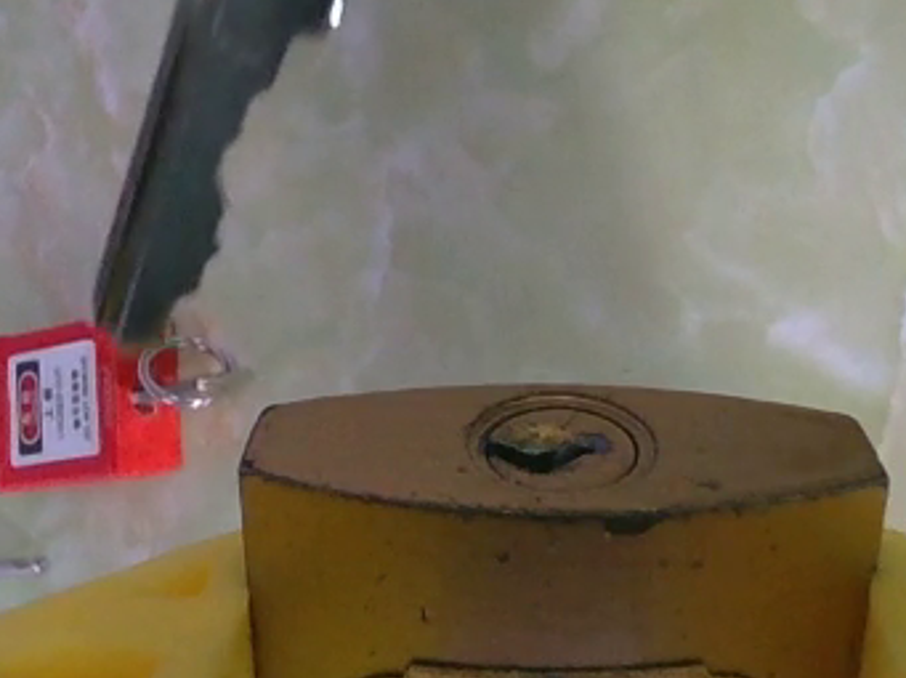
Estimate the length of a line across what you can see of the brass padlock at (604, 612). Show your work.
Actual span ≈ 4.6 cm
Edge pixels: (253, 612), (864, 612)
Span in the image = 864 - 253 = 611 px
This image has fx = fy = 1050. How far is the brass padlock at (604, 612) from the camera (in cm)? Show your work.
Depth = focal length × actual span / span in the image = 1050 × 4.6 / 611 = 7.9 cm
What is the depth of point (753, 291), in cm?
20.9
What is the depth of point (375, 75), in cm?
25.2
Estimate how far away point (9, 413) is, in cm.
25.7
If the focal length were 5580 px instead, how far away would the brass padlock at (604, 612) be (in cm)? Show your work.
Depth = focal length × actual span / span in the image = 5580 × 4.6 / 611 = 42.0 cm
